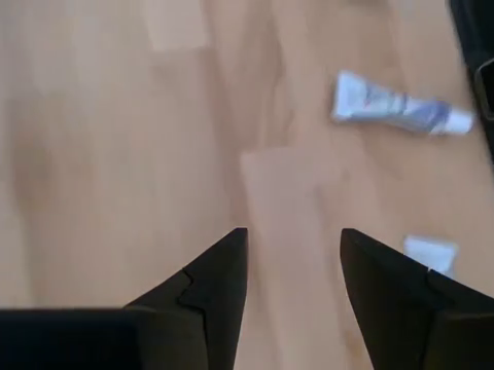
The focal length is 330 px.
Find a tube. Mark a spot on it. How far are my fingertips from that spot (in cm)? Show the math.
Where the fingertips would meet: pixel (297, 246), depth: about 11.0 cm
Tube: pixel (402, 108), depth: about 23.1 cm
Forward = object depth - fingertip depth = 23.1 - 11.0 = 12.1 cm
Right of the fingertips: about 8.5 cm
Down from the fingertips: about -7.5 cm
Straight-line distance = sqrt(forward^2 + right^2 + down^2) = sqrt(12.1^2 + 8.5^2 + (-7.5)^2) = 16.6 cm
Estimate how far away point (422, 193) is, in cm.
24.7
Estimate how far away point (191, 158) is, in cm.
22.2
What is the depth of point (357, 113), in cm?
23.0
